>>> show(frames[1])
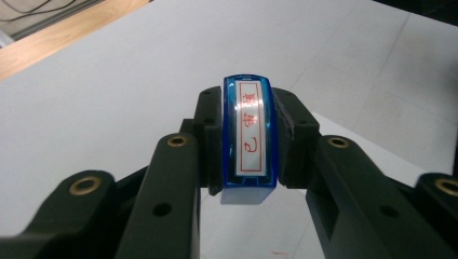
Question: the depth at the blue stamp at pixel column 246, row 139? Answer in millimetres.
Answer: 89 mm

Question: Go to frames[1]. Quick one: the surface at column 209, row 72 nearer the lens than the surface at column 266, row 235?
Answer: Nope

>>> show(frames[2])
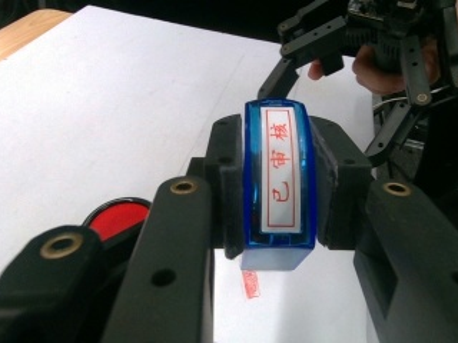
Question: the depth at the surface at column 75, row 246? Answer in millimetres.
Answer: 64 mm

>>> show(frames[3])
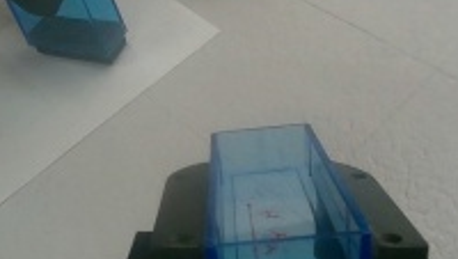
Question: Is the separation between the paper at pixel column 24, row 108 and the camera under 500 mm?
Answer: Yep

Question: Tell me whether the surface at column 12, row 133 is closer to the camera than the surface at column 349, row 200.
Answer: Nope

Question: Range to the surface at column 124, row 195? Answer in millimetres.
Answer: 207 mm

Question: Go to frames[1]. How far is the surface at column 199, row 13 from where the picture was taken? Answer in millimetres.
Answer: 406 mm

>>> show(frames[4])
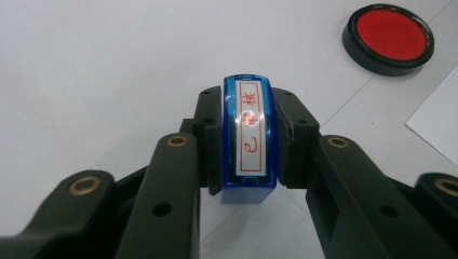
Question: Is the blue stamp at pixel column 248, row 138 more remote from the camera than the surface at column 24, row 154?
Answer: Nope

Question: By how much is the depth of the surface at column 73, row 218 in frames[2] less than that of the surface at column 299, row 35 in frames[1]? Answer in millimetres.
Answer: 103 mm

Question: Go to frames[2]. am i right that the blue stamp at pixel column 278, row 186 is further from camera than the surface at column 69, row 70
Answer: Nope

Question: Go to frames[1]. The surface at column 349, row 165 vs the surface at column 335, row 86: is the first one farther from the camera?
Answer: Nope

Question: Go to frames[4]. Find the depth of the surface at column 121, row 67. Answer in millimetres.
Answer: 181 mm

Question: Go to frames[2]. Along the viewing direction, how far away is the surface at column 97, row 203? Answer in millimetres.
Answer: 290 mm

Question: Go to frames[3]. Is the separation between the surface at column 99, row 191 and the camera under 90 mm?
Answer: Nope

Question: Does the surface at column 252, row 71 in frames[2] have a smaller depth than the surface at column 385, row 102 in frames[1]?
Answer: Nope

